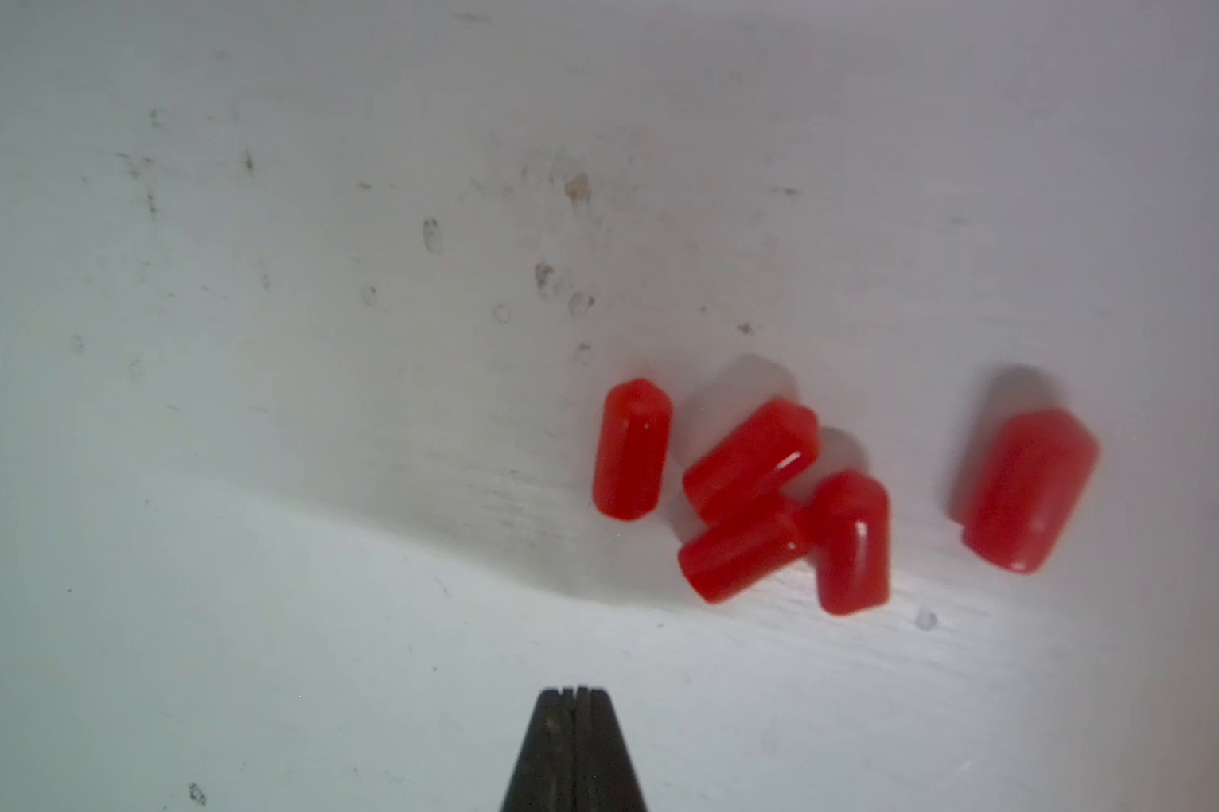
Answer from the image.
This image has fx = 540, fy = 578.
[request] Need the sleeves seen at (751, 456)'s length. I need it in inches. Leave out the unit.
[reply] 1.0
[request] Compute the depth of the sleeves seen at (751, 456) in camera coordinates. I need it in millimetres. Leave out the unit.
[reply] 90
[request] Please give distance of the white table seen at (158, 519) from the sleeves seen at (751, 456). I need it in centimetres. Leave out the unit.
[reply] 13.7
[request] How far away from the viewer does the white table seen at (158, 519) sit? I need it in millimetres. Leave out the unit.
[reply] 129
